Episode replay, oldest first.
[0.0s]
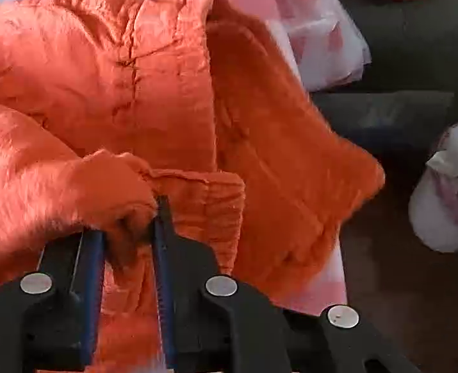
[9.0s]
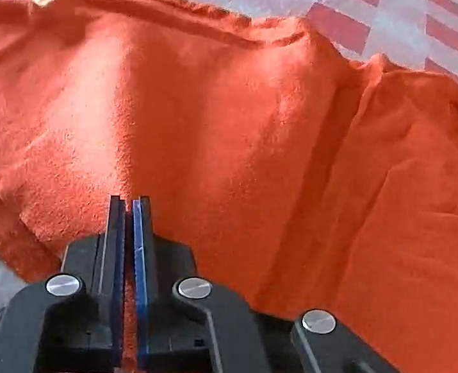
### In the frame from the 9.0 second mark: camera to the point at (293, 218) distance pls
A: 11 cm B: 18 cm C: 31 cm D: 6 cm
B: 18 cm

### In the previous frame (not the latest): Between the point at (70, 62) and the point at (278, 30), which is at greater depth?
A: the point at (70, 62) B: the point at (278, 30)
B: the point at (278, 30)

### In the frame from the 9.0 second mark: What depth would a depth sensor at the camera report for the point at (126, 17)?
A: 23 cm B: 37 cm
A: 23 cm

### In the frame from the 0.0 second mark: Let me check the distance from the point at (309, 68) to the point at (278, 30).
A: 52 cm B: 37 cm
B: 37 cm

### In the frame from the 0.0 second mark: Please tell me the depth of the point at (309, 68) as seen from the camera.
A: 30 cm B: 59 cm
B: 59 cm

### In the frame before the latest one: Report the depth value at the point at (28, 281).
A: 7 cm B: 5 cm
A: 7 cm

